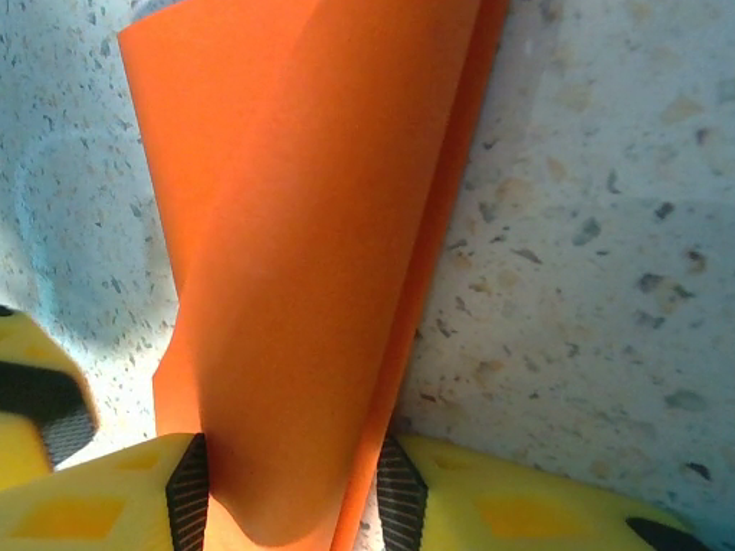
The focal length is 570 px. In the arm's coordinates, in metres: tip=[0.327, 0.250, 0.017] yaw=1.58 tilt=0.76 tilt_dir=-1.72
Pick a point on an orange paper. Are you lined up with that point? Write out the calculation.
Orange paper: at (308, 94)
Spot straight below the gripper: (295, 460)
Gap right in the picture ≈ 0.003 m
Gap up in the picture ≈ 0.058 m
Picture right, in the arm's axes = (cos(yaw), sin(yaw)) = (cos(1.58), sin(1.58)) = (-0.009, 1.000)
Picture up, in the arm's axes = (-sin(yaw), cos(yaw)) = (-1.000, -0.009)
Move = gap right × picture right + gap up × picture up = 0.003 × (-0.009, 1.000) + 0.058 × (-1.000, -0.009) = (-0.058, 0.002) m
New position = tip + move = (0.327, 0.250) + (-0.058, 0.002) = (0.269, 0.252) m
Length of the move = √((-0.058)² + 0.002²) = 0.058 m
Lined up (within 0.02 m)? 0.058 ≥ 0.02, so no
